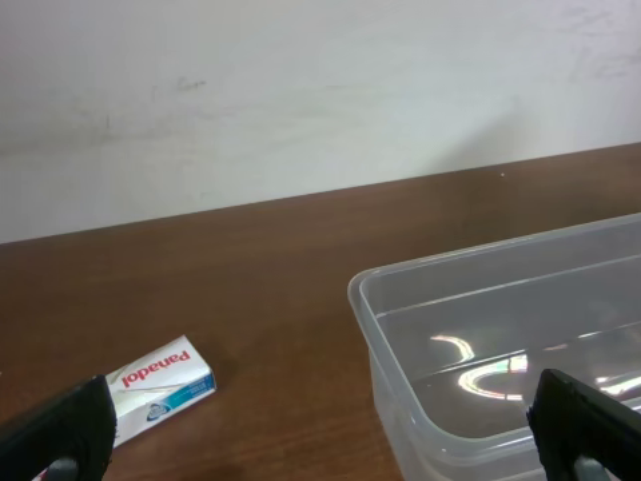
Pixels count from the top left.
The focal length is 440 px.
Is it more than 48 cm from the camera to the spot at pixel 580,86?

Yes.

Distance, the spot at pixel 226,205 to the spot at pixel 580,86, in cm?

54.6 cm.

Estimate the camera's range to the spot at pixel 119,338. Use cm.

38.9 cm.

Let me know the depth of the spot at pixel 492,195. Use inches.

22.4 in.

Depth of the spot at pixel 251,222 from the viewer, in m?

0.570 m.

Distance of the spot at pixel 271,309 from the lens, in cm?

40.5 cm.

